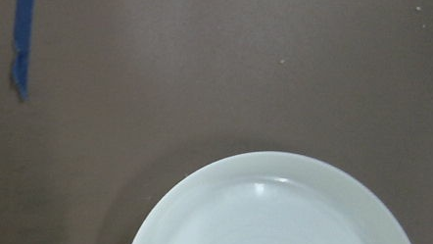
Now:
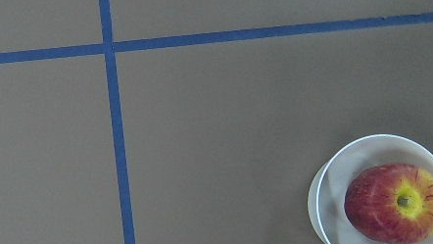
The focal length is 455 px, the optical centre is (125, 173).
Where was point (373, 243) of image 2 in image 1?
out of view
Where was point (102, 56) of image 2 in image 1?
out of view
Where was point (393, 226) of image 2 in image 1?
out of view
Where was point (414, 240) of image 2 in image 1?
out of view
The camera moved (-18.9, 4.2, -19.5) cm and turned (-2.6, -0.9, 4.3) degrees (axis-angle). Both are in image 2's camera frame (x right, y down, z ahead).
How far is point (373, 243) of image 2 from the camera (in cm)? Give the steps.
In image 1: out of view, so can't triangulate
Depth ≈ 41.0 cm
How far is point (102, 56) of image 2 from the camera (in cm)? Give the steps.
In image 1: out of view, so can't triangulate
Depth ≈ 43.2 cm
